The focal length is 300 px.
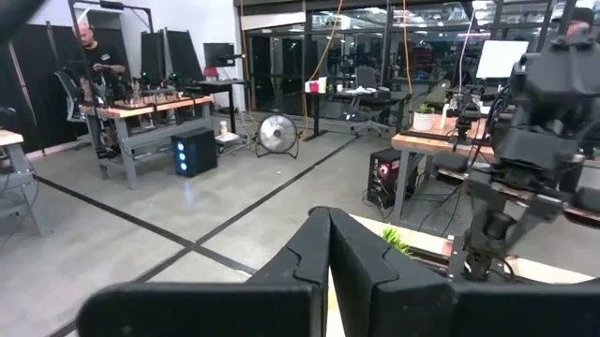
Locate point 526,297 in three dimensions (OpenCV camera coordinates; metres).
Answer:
(0.026, 0.015, 0.035)

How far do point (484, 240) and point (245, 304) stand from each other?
45.9 cm

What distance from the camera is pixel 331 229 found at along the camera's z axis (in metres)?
0.090

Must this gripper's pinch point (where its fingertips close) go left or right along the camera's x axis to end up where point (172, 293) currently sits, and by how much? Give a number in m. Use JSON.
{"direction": "left", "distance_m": 0.025}

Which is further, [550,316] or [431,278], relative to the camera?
[431,278]

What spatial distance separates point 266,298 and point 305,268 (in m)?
0.029

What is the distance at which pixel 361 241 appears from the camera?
0.257 feet

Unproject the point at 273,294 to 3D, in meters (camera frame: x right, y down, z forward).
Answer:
(-0.003, 0.014, 0.035)

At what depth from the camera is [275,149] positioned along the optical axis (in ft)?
12.279

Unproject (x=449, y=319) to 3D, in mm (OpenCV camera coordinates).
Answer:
(18, 18, 36)

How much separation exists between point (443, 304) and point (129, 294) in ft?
0.123

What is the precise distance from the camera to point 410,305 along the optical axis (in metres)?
0.045

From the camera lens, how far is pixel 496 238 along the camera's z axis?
1.317 ft

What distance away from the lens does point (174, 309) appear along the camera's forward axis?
0.117 feet

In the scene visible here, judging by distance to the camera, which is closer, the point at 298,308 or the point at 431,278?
the point at 298,308

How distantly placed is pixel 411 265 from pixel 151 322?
0.166ft

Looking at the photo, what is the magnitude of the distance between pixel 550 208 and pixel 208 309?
420mm

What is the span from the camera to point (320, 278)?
0.061 metres

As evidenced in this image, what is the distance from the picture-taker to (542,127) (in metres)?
0.338

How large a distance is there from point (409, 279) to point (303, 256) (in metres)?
0.023

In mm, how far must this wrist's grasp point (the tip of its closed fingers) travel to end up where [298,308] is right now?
75

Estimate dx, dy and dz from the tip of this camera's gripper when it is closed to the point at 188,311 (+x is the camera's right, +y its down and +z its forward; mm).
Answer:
(-24, -3, -74)

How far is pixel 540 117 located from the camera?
13.24 inches
